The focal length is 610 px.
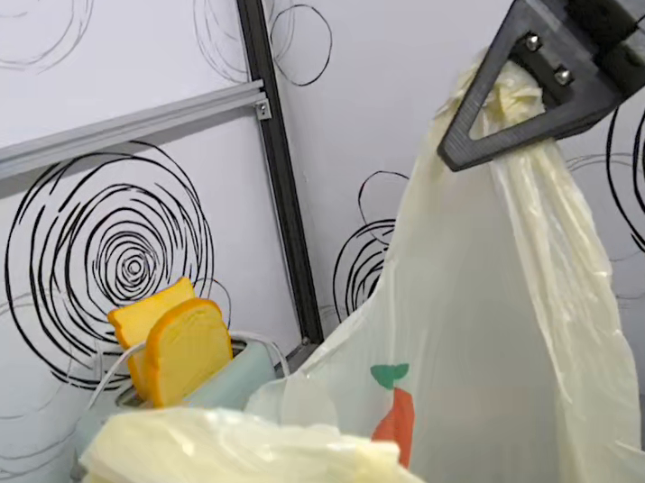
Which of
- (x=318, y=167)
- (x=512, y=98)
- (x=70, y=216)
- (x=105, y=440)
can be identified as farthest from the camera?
(x=318, y=167)

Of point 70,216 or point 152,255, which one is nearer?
point 70,216

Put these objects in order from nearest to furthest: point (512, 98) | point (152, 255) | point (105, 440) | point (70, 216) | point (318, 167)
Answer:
point (105, 440) → point (512, 98) → point (70, 216) → point (152, 255) → point (318, 167)

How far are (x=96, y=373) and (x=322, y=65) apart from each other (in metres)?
0.537

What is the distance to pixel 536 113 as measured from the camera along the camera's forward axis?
0.305 m

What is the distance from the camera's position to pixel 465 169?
30.6cm

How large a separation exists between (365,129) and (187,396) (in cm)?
48.8

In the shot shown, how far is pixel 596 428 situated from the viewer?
27.5cm

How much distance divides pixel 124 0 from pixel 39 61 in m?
0.155

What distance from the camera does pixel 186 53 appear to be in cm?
87.3

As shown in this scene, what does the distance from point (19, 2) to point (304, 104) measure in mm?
449

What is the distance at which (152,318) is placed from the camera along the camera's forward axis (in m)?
0.672

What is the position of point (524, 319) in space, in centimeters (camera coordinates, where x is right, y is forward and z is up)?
(9.6, 29.9, -3.4)

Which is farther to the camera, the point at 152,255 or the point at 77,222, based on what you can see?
the point at 152,255

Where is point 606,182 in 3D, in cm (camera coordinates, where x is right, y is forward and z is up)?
(34.8, 76.4, 7.0)

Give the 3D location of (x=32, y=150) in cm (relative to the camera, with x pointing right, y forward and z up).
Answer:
(-32.5, 65.2, 9.5)

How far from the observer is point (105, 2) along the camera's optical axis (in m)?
0.761

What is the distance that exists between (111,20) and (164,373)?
44.7 cm

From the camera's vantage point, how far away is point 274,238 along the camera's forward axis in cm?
105.1

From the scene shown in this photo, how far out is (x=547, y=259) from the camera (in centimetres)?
29.5

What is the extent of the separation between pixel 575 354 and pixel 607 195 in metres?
0.549

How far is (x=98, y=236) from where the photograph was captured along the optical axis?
0.775 meters
